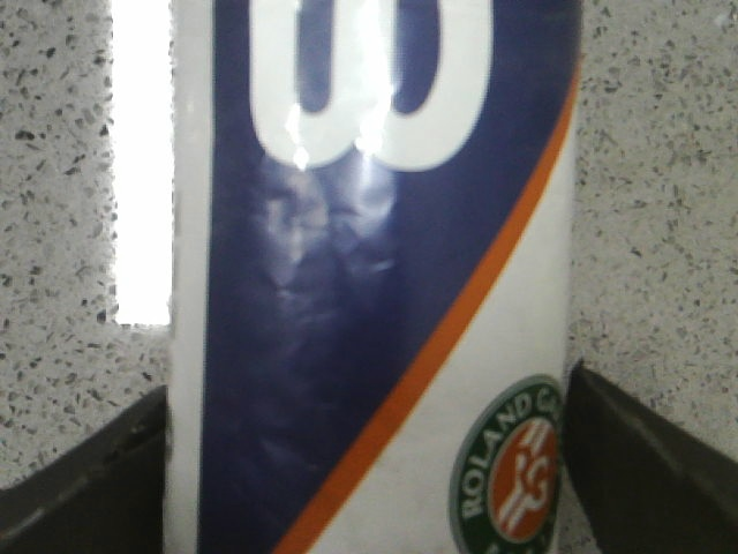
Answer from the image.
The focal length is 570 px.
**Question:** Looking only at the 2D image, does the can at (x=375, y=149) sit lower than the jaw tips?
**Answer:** No.

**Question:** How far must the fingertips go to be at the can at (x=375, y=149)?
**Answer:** 0.067 meters.

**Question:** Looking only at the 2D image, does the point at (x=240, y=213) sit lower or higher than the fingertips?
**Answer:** Higher.

